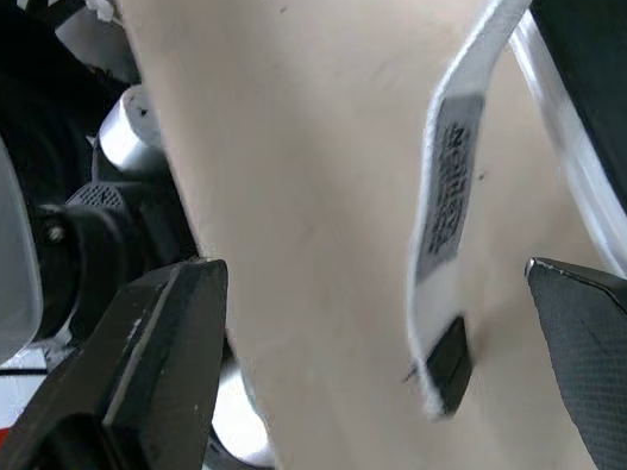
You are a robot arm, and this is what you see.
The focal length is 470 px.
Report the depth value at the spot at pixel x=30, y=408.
Its depth is about 5.9 cm.
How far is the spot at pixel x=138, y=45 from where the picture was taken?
19.1 cm from the camera.
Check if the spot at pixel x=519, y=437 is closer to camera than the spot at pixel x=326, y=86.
Yes.
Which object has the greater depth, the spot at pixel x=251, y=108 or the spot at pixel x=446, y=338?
The farther one is the spot at pixel x=251, y=108.
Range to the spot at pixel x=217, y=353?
I'd say 9.2 cm.
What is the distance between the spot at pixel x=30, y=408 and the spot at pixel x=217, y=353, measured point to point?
Around 3.7 cm.
